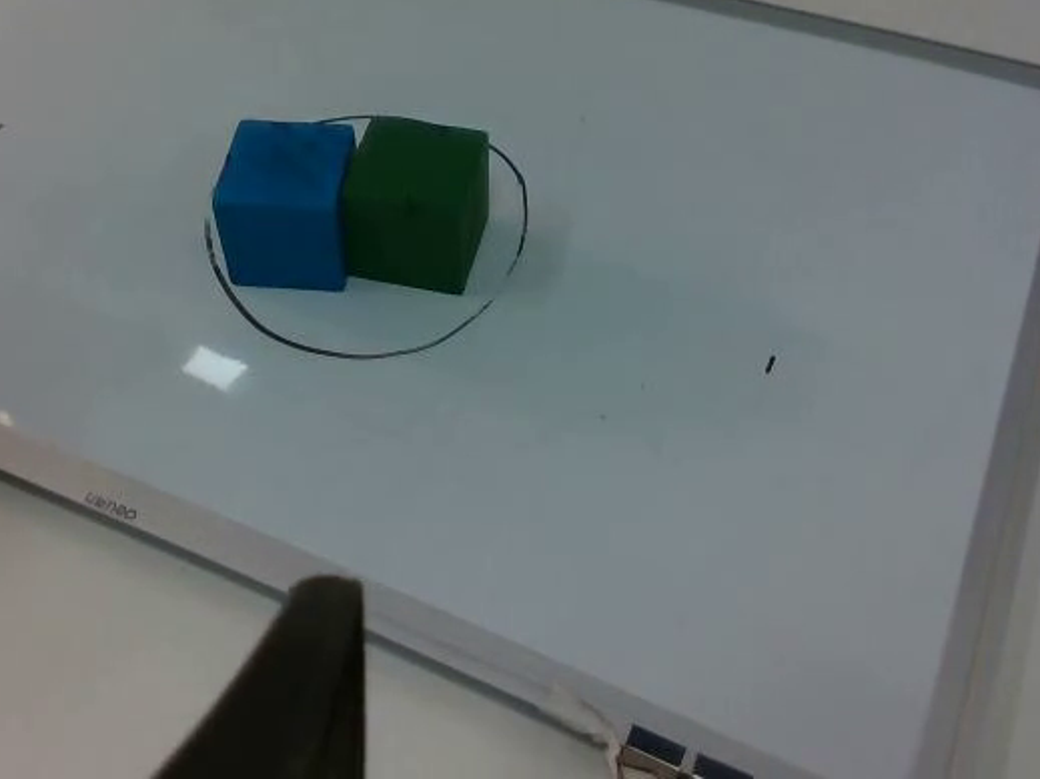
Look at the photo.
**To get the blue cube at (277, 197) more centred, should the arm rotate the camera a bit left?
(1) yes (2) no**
(1) yes

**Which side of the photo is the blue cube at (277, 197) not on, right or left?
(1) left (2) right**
(2) right

